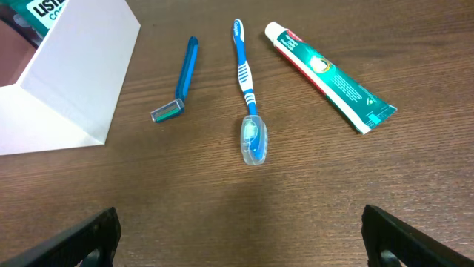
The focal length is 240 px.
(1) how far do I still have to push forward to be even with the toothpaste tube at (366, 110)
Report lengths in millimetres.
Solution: approximately 110 mm
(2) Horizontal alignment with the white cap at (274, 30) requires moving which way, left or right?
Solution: right
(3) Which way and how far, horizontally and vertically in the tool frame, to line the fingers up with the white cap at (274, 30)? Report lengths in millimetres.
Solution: right 39 mm, up 65 mm
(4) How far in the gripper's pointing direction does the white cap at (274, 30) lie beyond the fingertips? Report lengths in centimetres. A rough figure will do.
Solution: approximately 19 cm
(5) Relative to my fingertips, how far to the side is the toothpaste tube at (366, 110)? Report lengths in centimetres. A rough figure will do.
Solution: right 10 cm
